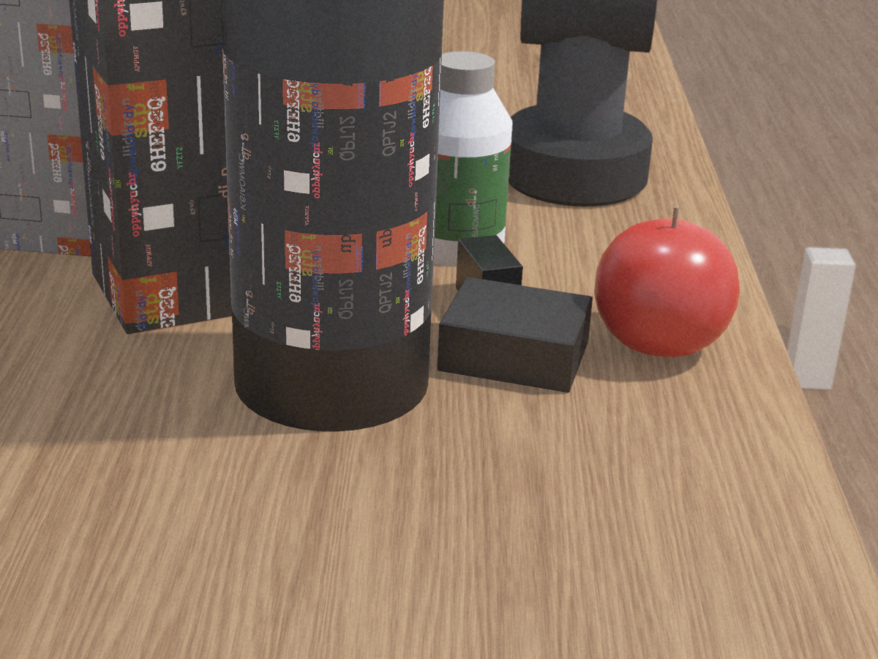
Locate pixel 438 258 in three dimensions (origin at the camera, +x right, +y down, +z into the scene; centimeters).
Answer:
(0.0, -3.8, 76.0)

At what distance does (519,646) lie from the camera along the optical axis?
1.634 feet

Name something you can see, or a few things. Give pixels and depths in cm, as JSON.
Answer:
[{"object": "bottle", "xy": [470, 155], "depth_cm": 73.1}]

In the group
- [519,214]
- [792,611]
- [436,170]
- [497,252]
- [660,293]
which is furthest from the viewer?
[519,214]

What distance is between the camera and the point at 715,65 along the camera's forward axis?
4049mm

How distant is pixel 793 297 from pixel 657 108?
1.869 metres

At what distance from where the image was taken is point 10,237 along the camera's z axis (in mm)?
754

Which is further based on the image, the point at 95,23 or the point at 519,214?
the point at 519,214

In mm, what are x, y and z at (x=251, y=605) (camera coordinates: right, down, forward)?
(-67, 98, 512)

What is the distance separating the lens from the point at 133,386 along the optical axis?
64.1 cm

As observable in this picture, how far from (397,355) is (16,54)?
0.258m

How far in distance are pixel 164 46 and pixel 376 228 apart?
136 mm

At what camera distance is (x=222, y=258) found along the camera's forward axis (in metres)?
0.685

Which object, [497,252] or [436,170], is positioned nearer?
[436,170]

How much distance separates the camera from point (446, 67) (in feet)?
2.374

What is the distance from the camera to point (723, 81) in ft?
12.880

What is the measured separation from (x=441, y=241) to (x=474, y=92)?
0.265ft

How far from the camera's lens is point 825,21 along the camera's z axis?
4485 mm
